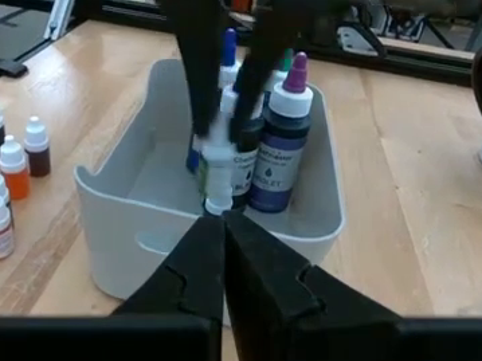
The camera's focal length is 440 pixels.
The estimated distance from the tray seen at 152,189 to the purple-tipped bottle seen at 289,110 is 12 cm.
